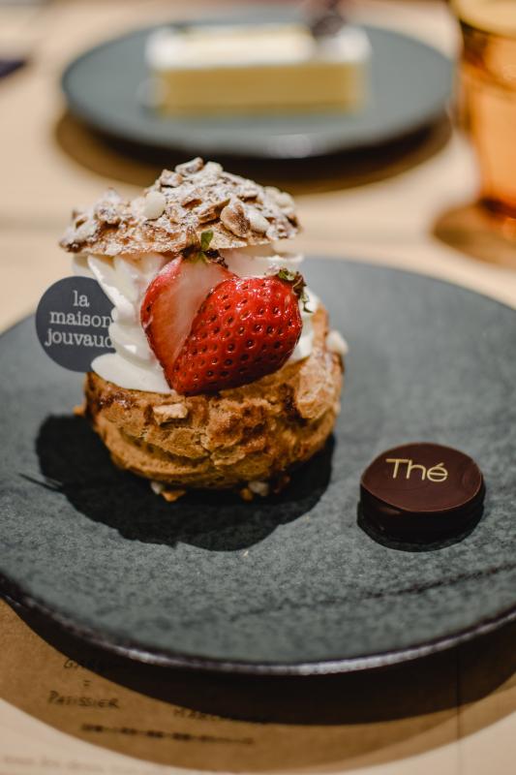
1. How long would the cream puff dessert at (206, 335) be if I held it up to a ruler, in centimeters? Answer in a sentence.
The estimate for the length of the cream puff dessert at (206, 335) is 10 centimeters.
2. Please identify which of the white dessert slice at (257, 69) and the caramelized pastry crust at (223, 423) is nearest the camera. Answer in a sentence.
Of the caramelized pastry crust at (223, 423) and the white dessert slice at (257, 69), the one nearer the lens is the caramelized pastry crust.
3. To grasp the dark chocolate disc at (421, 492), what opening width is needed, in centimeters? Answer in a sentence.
The estimated width of the dark chocolate disc at (421, 492) is 3 centimeters.
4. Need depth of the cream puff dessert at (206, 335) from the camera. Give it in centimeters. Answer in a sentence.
The cream puff dessert at (206, 335) is at a depth of 38 centimeters.
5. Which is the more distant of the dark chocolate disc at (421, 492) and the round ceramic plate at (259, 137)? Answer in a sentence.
Out of the dark chocolate disc at (421, 492) and the round ceramic plate at (259, 137), the one further from the camera is the round ceramic plate.
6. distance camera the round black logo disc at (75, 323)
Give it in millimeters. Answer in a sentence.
The distance from the camera to the round black logo disc at (75, 323) is 406 millimeters.
